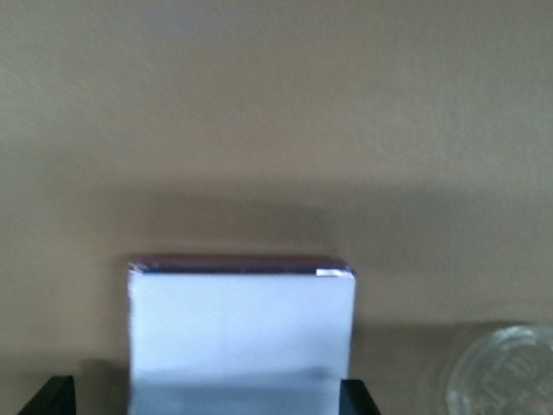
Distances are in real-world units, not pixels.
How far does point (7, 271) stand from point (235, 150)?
0.09m

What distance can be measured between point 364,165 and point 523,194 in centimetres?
6.4

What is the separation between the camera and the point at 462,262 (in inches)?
6.97

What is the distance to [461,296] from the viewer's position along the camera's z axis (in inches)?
7.03

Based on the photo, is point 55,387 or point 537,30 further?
point 537,30

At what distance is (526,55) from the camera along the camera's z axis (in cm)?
17.1

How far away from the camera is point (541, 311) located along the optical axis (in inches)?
7.33

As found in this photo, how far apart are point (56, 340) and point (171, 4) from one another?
12.1cm

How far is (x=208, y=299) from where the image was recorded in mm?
147

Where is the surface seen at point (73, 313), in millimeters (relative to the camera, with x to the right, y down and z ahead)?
(-71, 37, 152)

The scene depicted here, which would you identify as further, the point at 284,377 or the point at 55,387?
the point at 284,377

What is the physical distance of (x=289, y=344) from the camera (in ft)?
0.51

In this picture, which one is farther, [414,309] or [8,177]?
[414,309]

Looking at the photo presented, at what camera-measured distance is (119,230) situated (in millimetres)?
151

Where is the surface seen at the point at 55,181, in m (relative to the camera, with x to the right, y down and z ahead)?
(-0.073, -0.009, 0.145)

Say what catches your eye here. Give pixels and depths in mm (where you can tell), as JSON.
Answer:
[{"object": "clear glass dish", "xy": [518, 393]}, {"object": "phone", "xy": [239, 378], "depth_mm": 152}]

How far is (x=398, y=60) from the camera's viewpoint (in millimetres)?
162

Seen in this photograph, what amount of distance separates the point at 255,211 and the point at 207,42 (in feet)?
0.19
